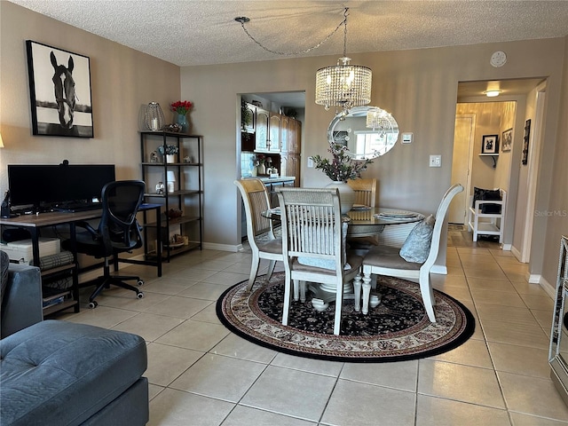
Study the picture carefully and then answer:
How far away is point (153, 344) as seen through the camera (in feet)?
8.00

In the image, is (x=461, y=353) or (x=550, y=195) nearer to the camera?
(x=461, y=353)

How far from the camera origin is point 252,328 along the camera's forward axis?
2.67 m

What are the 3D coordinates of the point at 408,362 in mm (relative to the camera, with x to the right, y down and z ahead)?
(731, 877, 2246)

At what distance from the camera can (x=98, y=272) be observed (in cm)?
385

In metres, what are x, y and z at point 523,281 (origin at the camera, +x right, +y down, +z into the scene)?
(2.41, 0.69, 3.85)

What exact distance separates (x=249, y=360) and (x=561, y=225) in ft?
9.82

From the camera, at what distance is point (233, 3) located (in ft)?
9.45

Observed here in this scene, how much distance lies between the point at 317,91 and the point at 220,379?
252 cm

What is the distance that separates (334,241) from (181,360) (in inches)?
46.1

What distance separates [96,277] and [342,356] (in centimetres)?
269

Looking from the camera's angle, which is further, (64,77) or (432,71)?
(432,71)

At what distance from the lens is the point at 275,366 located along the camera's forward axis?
2203 millimetres

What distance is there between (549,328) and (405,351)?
120 centimetres

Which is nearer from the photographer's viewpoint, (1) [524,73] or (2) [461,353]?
(2) [461,353]

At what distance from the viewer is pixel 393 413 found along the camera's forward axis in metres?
1.79

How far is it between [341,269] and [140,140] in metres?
2.91

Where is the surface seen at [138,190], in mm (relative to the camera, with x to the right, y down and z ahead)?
(-1227, -190, 3217)

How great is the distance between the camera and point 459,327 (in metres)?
2.74

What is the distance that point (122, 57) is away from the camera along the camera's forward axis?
3.98 m

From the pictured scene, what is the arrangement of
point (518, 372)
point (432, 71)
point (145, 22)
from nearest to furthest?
point (518, 372)
point (145, 22)
point (432, 71)

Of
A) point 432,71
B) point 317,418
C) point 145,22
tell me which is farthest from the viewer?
point 432,71

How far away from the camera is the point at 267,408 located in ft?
5.98
